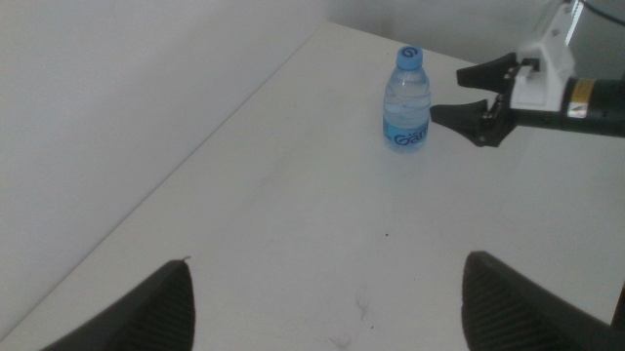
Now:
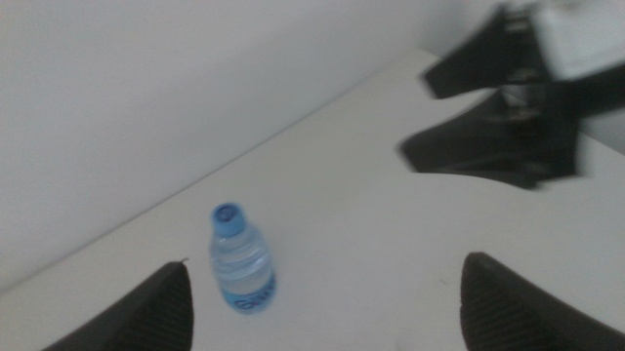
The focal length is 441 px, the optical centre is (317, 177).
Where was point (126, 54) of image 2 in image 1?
[26, 98]
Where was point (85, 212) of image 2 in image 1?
[30, 262]
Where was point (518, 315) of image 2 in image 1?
on the gripper
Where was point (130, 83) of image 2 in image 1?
[39, 125]
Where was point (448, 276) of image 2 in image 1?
[394, 231]
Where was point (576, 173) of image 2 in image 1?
moved
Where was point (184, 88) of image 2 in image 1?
[96, 116]
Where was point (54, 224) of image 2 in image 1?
[2, 282]
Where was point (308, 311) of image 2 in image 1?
[273, 298]
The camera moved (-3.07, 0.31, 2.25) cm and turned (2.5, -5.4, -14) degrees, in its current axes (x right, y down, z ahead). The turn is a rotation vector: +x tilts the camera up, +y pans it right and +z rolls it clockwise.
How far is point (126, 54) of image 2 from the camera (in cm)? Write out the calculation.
Same point in image 1: (26, 98)
Lens distortion: small
With the camera's turn undone = (26, 98) rotated by (-2.5, 5.4, 14) degrees = (108, 62)
Shift in x = 108 − 126 = -18 px
Pixels from centre = 108 − 317 = -209 px
Depth = (focal length × move right − pixels from centre × move ahead) ÷ shift = (441 × (-3.07) − (-209) × 2.25) ÷ (-18) = (-1353.87 − (-470.25)) ÷ (-18) = -883.62 ÷ (-18) = 49.1 cm
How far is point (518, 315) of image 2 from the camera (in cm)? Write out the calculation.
Same point in image 1: it moves with the camera, so can't triangulate
Depth by eye ≈ 9.0 cm
